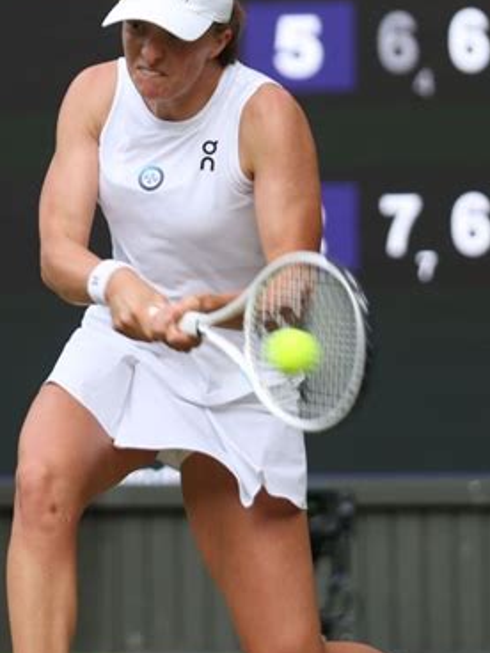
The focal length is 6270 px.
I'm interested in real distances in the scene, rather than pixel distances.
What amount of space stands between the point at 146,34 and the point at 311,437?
425 inches

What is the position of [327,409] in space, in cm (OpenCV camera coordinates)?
(16, 16, 1251)

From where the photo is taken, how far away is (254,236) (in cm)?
1335

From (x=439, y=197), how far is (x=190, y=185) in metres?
10.6

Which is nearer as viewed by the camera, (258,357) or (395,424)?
(258,357)

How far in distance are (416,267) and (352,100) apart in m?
0.71

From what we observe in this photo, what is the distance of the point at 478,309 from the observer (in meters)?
23.6

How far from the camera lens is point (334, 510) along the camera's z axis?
24.1 meters

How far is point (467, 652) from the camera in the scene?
24399 mm

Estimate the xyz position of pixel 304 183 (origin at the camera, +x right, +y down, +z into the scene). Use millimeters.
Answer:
(124, -297, 13037)

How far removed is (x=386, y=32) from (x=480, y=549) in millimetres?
2119

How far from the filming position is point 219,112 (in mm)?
13303

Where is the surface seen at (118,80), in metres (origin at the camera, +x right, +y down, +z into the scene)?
(-0.27, -0.53, 13.54)

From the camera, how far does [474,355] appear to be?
23.7 metres

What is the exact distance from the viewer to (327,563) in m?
25.0

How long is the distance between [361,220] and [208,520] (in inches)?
409

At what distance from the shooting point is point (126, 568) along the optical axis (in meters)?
24.9

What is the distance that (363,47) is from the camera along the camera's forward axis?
938 inches

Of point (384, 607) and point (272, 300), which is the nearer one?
point (272, 300)

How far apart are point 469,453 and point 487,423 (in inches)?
6.4

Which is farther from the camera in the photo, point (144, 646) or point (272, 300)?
point (144, 646)
